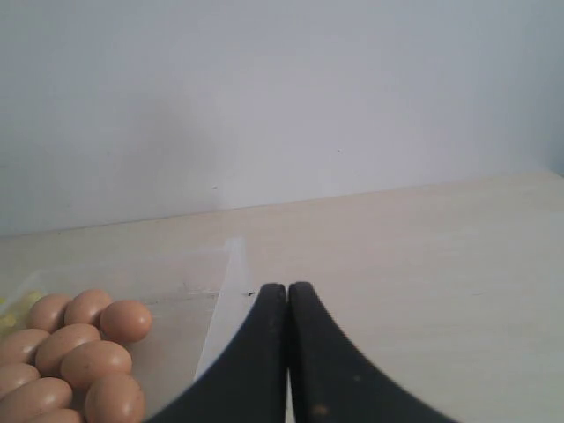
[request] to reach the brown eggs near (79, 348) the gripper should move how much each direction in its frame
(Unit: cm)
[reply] 17.2 centimetres left / 18.3 centimetres down / 21.0 centimetres forward
